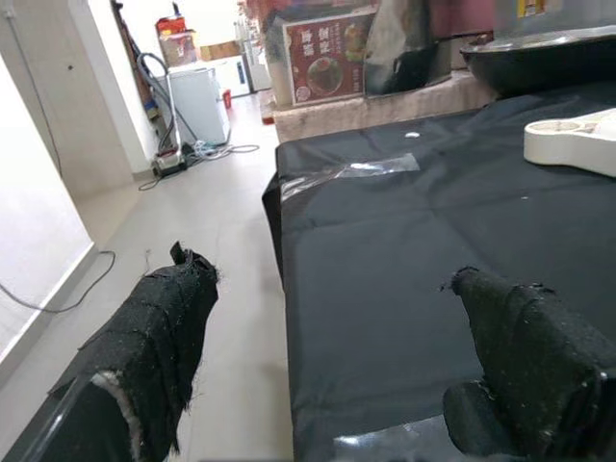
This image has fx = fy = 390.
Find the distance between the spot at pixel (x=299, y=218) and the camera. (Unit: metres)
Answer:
0.406 metres
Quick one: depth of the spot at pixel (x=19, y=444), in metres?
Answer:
0.052 metres
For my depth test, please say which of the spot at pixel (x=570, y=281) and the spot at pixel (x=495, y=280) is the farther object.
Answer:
the spot at pixel (x=570, y=281)
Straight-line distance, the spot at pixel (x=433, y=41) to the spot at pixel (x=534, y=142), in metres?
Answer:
0.693 metres
